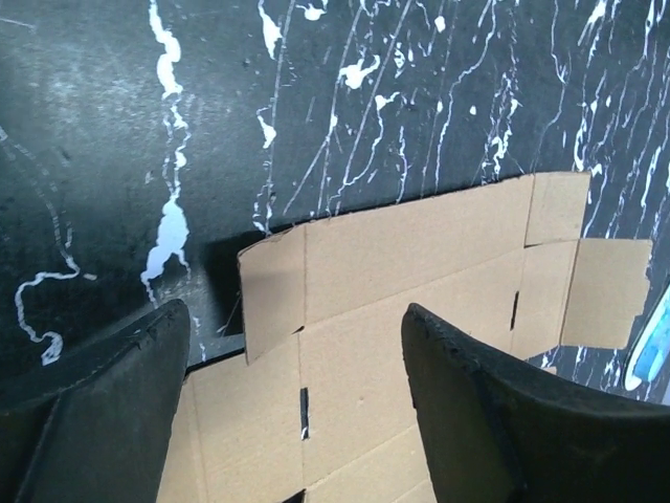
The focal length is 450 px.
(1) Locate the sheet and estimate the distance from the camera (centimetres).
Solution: (409,284), 23.7 cm
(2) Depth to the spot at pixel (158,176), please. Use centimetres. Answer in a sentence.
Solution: The z-distance from the camera to the spot at pixel (158,176) is 14.4 cm.
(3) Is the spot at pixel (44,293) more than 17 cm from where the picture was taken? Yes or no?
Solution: No.
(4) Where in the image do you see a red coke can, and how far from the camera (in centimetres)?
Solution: This photo doesn't show any red coke can.
